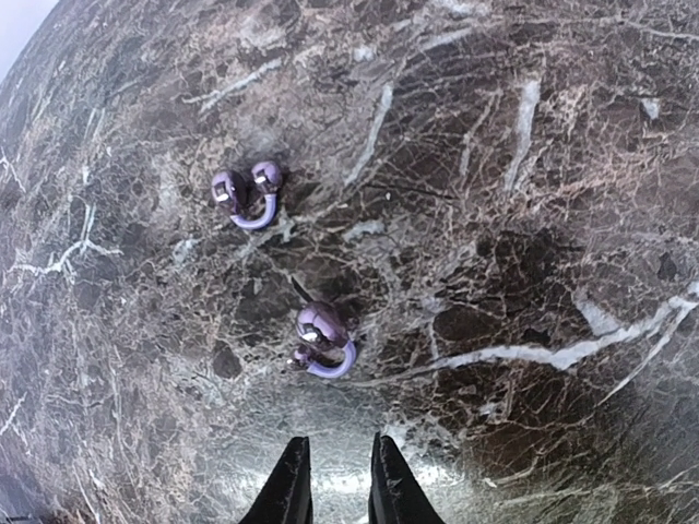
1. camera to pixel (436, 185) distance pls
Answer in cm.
~12.1 cm
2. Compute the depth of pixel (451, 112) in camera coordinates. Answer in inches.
~4.7 in
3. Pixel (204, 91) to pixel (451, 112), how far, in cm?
~12.1 cm
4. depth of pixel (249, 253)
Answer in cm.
~14.9 cm
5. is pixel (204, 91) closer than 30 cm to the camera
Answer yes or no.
yes
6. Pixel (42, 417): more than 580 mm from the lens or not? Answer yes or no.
no
